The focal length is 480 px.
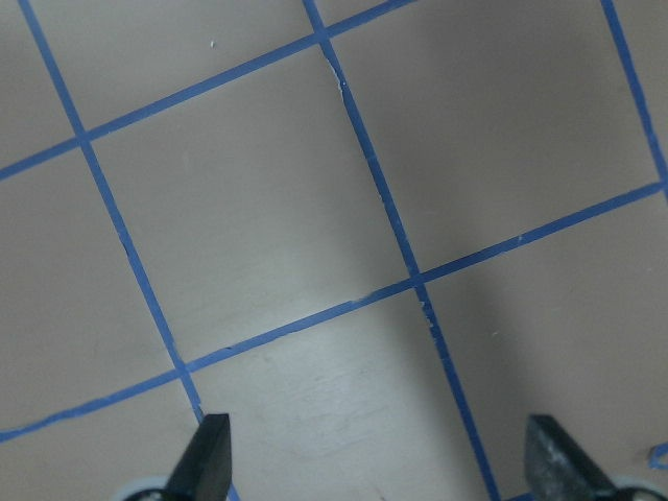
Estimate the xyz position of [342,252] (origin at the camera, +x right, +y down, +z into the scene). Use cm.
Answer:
(0.4, 0.2, 45.5)

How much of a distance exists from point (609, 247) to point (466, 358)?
0.168m

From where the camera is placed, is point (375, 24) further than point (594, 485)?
Yes

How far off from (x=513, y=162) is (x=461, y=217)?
0.068 metres

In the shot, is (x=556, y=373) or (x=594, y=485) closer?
(x=594, y=485)

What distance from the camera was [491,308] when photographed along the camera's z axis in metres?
0.457

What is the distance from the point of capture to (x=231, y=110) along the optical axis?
0.446 meters

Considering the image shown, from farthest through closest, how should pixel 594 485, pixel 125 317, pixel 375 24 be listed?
pixel 125 317
pixel 375 24
pixel 594 485

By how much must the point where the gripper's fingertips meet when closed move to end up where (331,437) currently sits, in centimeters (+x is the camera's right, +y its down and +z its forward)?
(-1.9, 12.6, 31.2)

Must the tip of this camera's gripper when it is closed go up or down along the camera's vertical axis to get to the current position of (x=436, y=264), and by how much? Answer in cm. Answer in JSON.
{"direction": "up", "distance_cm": 4.4}

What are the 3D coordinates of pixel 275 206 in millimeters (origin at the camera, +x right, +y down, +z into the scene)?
(-60, -41, 453)

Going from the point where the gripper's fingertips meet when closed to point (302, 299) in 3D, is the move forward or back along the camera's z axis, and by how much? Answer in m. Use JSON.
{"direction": "forward", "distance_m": 0.300}

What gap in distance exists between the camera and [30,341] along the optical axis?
0.471 meters

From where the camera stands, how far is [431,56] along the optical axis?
0.437 metres

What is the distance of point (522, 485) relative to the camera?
472mm

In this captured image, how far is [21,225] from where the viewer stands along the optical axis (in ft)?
1.512

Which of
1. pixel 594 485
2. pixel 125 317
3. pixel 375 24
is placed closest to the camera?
pixel 594 485

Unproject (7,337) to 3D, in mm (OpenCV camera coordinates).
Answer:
(-324, 86, 471)

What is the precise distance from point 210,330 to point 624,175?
41.4 centimetres

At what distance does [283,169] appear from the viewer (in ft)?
1.476

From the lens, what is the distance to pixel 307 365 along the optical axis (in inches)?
18.36

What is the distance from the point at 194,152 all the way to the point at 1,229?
0.202 m

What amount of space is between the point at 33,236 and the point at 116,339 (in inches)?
4.97

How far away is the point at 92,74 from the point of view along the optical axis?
1.465 ft

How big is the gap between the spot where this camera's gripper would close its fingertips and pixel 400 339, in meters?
0.306

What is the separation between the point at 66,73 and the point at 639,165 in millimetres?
536
